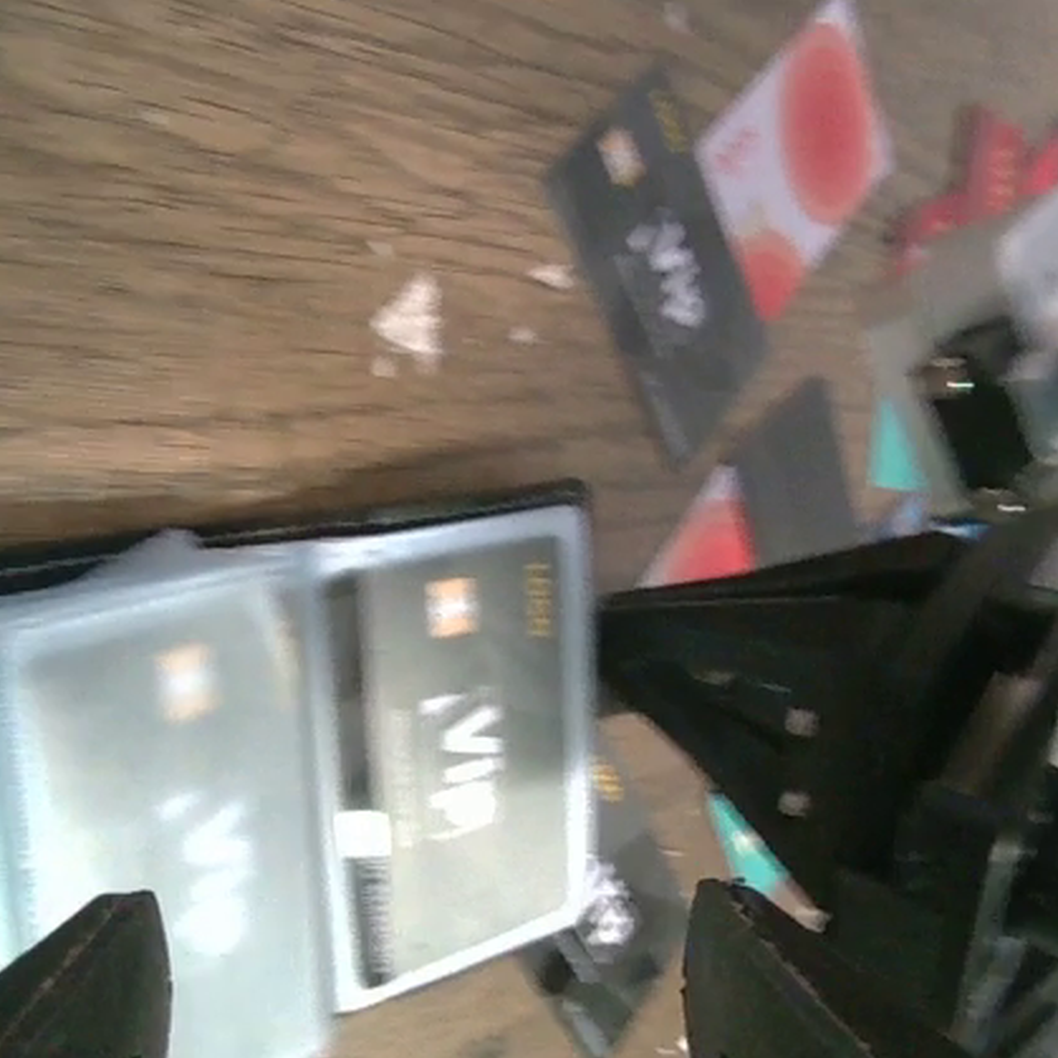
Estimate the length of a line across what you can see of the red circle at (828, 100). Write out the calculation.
True size ~ 5.4 cm
Opposite edges: (828, 23), (828, 223)
Size in the image = 223 - 23 = 200 px
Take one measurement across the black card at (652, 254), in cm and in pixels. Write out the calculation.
True size ~ 8.3 cm
Opposite edges: (602, 118), (716, 423)
Size in the image = sqrt((716 - 602)**2 + (423 - 118)**2) = 326 px
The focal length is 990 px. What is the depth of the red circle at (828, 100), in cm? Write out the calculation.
Distance = focal length * true size / size in the image = 990 * 5.4 / 200 = 26.7 cm
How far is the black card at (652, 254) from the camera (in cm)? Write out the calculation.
Distance = focal length * true size / size in the image = 990 * 8.3 / 326 = 25.2 cm
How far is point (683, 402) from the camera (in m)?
0.255
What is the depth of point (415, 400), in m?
0.198
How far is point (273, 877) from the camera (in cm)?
16.2
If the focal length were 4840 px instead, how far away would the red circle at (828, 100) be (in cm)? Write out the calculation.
Distance = focal length * true size / size in the image = 4840 * 5.4 / 200 = 130.7 cm
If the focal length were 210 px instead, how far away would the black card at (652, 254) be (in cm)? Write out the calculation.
Distance = focal length * true size / size in the image = 210 * 8.3 / 326 = 5.3 cm
